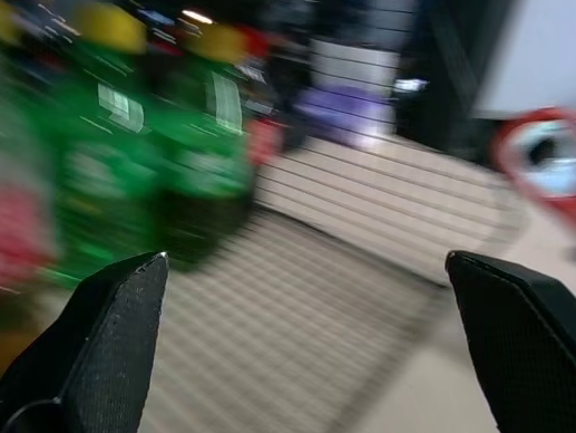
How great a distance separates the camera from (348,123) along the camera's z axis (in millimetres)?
690

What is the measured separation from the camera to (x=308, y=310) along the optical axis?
11.27 inches

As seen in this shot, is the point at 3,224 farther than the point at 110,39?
No

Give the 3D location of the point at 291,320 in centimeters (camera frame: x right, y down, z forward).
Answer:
(0.2, 6.5, 27.5)

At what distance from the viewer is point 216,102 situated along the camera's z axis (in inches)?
10.50

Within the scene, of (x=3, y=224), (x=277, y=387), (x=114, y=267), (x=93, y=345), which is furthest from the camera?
(x=277, y=387)

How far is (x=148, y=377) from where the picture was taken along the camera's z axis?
88 mm

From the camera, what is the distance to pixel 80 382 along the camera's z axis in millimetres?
58

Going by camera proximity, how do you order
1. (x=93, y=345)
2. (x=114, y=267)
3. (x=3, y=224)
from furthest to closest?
(x=3, y=224), (x=114, y=267), (x=93, y=345)

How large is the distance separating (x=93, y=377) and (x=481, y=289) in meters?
0.07

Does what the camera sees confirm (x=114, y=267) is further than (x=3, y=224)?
No

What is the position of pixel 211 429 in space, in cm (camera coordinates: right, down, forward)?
(-3.5, 9.7, 19.6)

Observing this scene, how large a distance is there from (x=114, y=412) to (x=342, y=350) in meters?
0.20

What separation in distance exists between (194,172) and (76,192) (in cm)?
6.9

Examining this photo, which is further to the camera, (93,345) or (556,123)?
(556,123)

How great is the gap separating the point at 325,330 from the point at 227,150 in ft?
0.42

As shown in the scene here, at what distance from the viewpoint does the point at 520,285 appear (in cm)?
7.6

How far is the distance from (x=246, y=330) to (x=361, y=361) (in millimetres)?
68

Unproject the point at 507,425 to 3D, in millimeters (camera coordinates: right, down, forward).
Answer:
(39, 37, 77)

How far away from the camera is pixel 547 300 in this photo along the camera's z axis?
0.234 ft

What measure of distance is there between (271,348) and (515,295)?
190 mm

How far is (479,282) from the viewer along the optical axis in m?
0.09

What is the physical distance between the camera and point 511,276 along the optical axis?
79 mm
